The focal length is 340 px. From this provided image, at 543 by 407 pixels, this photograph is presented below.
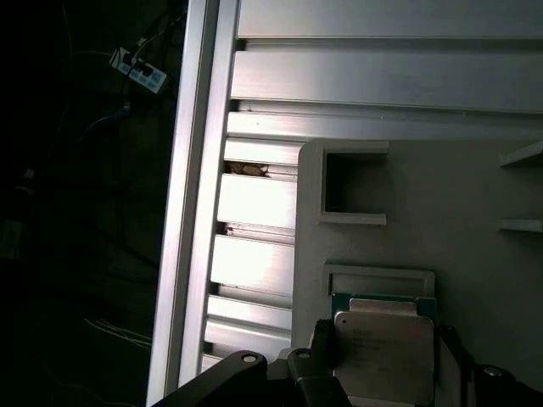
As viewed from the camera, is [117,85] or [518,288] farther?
[117,85]

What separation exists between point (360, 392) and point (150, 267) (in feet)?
3.365

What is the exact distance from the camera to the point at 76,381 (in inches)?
43.83

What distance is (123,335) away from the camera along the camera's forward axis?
106.8cm

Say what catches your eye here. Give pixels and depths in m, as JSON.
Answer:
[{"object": "grey tray", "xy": [475, 195], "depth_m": 0.164}, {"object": "counter", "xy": [254, 198], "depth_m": 0.208}, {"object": "cpu", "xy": [384, 353], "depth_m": 0.116}]

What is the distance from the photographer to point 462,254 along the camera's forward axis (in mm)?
164

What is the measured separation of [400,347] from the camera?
0.115 metres

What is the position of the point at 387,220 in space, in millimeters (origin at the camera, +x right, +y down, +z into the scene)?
(60, 5, 173)

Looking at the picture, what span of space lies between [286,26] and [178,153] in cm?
10.3

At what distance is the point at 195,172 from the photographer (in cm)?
21.5

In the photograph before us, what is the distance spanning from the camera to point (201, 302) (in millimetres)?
210

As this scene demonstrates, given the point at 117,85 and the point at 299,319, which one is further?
the point at 117,85

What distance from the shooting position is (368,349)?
0.117 meters

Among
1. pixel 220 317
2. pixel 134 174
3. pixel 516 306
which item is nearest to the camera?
pixel 516 306

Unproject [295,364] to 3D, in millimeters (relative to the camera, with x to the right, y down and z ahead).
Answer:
(7, 42, 92)

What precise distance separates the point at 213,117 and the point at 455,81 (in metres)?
0.140

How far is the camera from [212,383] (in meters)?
0.081

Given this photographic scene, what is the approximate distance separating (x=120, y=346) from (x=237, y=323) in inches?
41.15
